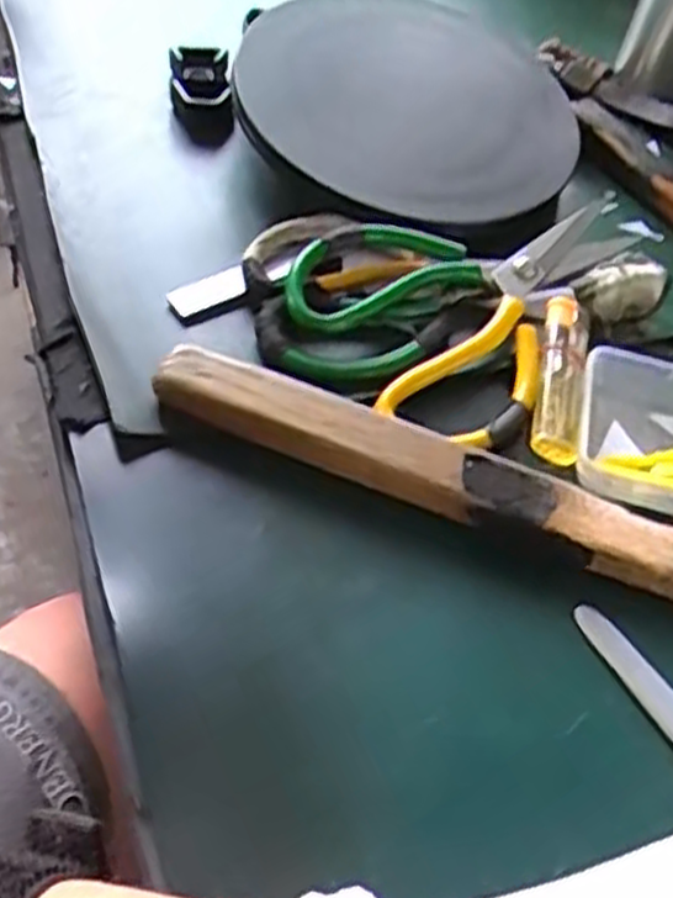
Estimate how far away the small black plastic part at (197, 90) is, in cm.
58.8
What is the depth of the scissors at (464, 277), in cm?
47.7
